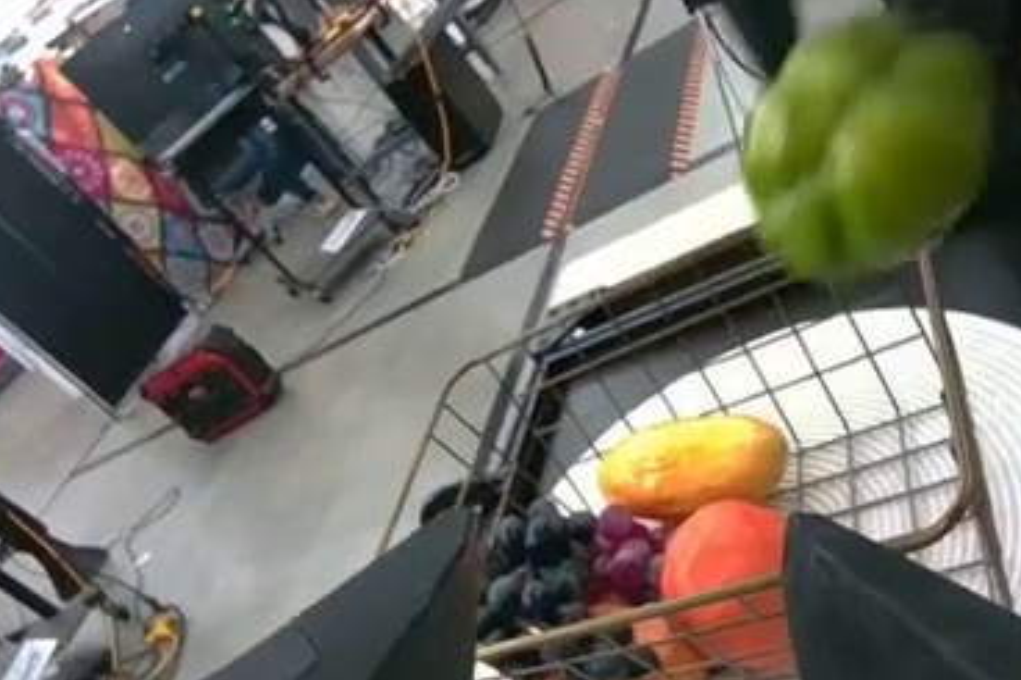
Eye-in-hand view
the green pepper width	57 mm
